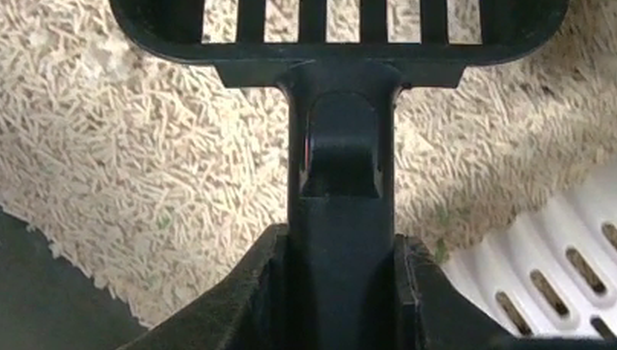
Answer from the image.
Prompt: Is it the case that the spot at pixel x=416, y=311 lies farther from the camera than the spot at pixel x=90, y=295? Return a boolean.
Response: False

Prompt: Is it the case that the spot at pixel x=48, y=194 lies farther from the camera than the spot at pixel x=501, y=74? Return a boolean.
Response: True

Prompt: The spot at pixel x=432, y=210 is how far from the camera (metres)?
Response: 0.237

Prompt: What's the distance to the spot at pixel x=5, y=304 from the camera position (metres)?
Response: 0.237

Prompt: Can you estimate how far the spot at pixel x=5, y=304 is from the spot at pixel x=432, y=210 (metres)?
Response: 0.151

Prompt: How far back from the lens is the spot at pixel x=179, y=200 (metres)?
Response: 0.246

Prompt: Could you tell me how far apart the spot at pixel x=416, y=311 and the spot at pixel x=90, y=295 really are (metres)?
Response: 0.201

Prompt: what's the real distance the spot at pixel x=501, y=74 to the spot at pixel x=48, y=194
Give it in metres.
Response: 0.166

